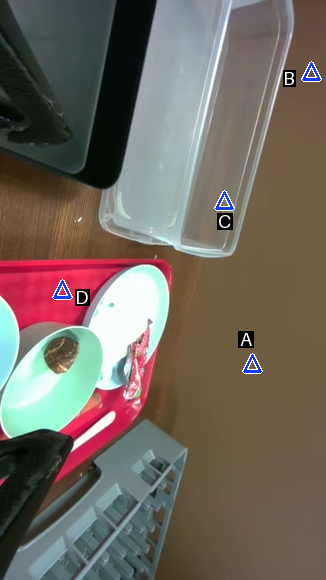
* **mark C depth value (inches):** 17.1
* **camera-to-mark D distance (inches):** 12.5
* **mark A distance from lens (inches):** 22.3
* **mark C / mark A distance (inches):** 12.4
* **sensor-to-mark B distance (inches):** 19.0
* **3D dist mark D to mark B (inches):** 21.1
